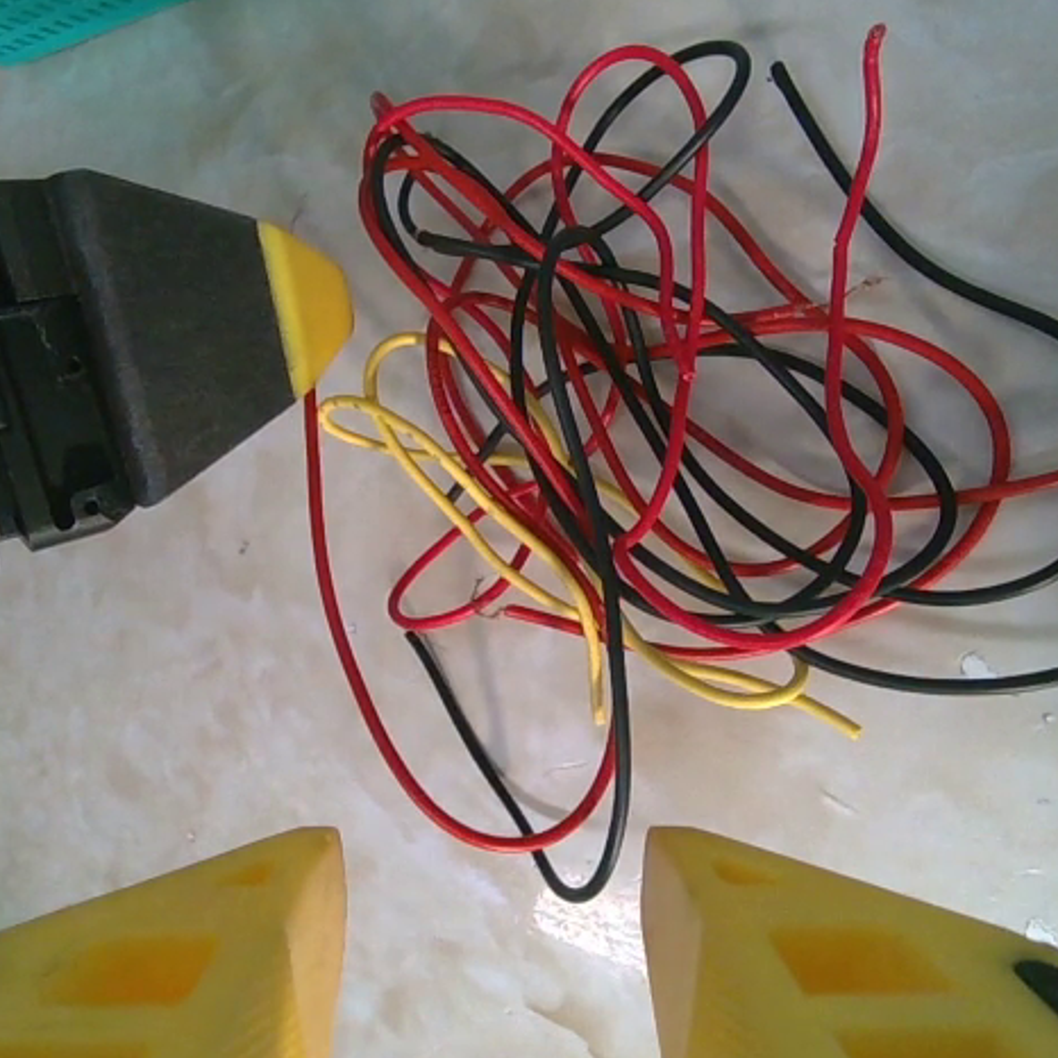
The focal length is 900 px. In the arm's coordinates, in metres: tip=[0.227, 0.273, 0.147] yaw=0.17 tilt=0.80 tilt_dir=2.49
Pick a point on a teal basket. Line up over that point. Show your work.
Teal basket: at (5, 23)
Spot straight below the gripper: (828, 734)
Error right in the picture ≈ -0.303 m
Error up in the picture ≈ 0.271 m
Picture right, in the arm's axes = (cos(yaw), sin(yaw)) = (cos(0.17), sin(0.17)) = (0.986, 0.169)
Picture up, in the arm's axes = (-sin(yaw), cos(yaw)) = (-0.169, 0.986)
Move = error right × picture right + error up × picture up = -0.303 × (0.986, 0.169) + 0.271 × (-0.169, 0.986) = (-0.345, 0.216) m
New position = tip + move = (0.227, 0.273) + (-0.345, 0.216) = (-0.118, 0.489) m
Length of the move = √((-0.345)² + 0.216²) = 0.407 m
Lined up already (within 0.02 m)? 0.407 ≥ 0.02, so no
